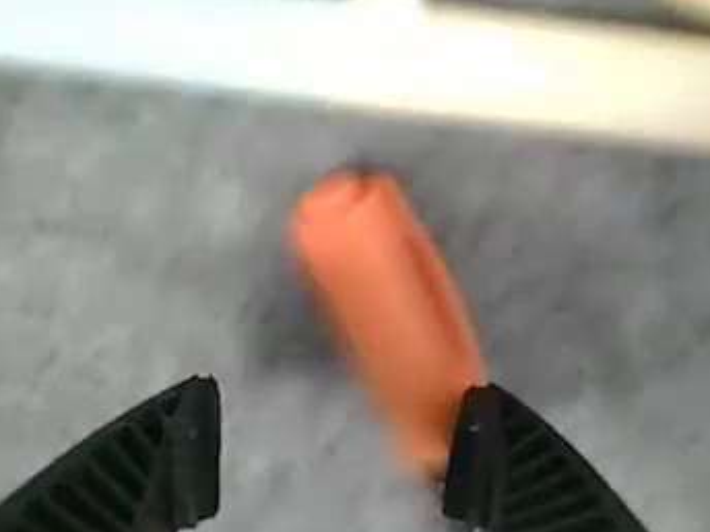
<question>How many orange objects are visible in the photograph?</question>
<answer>There is one orange object visible.</answer>
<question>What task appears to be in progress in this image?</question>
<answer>Grasping an elongated orange object</answer>
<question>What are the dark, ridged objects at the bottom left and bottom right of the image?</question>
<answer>Gripper fingers</answer>
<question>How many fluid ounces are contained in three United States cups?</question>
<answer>Three United States cups contain 24 United States fluid ounces.</answer>
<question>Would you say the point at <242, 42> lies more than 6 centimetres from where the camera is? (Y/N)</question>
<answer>Y.</answer>
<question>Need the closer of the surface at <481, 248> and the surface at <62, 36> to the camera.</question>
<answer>surface at <62, 36></answer>
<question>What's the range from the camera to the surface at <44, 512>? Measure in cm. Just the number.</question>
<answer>9.8</answer>
